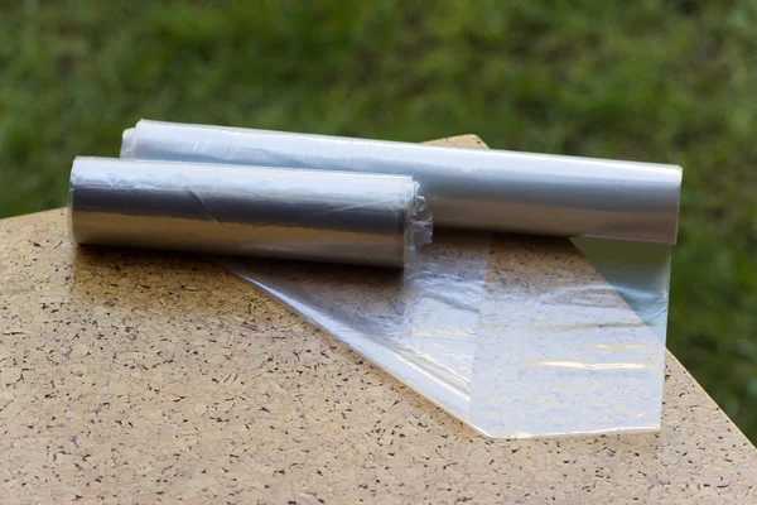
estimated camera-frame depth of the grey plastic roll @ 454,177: 74.5 centimeters
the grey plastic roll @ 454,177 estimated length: 29.5 centimeters
